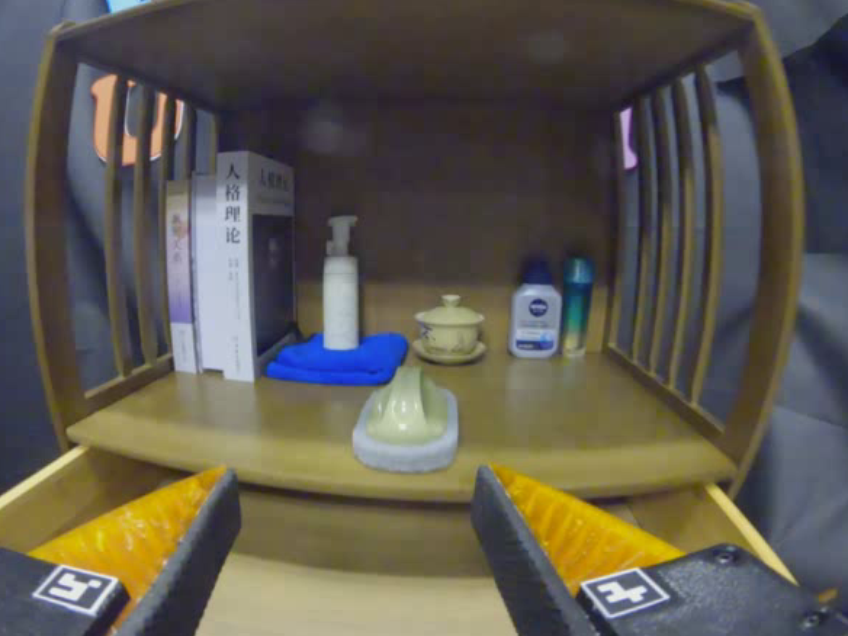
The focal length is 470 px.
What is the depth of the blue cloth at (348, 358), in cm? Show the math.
Actual size ≈ 13.7 cm
Endpoints: (276, 358), (404, 358)
Size in pixels = 404 - 276 = 128 px
Distance = focal length × actual size / size in pixels = 470 × 13.7 / 128 = 50.3 cm
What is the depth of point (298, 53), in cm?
38.8
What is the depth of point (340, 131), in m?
0.580
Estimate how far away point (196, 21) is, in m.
0.292
